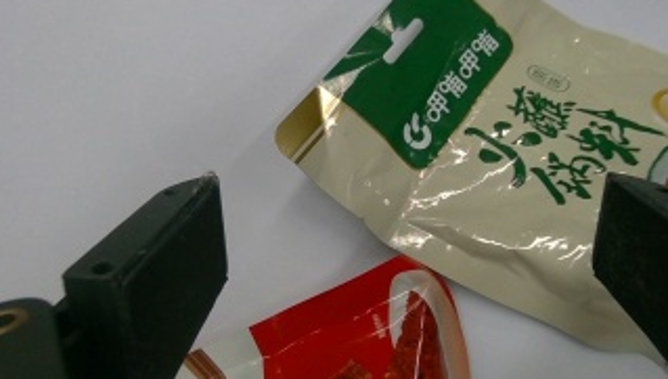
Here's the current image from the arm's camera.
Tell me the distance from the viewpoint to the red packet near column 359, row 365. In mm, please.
127
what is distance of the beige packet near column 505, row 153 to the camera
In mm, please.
159
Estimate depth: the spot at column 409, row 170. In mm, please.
158
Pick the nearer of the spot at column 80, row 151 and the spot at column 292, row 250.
spot at column 292, row 250
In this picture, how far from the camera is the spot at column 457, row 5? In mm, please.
174
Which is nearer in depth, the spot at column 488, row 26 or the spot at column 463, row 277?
spot at column 463, row 277
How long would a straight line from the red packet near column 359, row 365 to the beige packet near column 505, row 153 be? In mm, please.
88
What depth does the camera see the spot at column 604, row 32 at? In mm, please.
181
